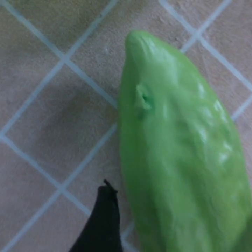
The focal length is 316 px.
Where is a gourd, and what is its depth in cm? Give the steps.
Position in the image: (174, 157)
Edges: (120, 157), (238, 132)
Apparent span = √((238 - 120)² + (157 - 132)²) = 121 px
True span ≈ 4.3 cm
Distance from the camera = focal length × true span / apparent span = 316 × 4.3 / 121 = 11.2 cm
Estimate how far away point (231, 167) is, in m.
0.11
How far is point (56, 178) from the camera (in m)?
0.16
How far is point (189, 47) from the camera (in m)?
0.15
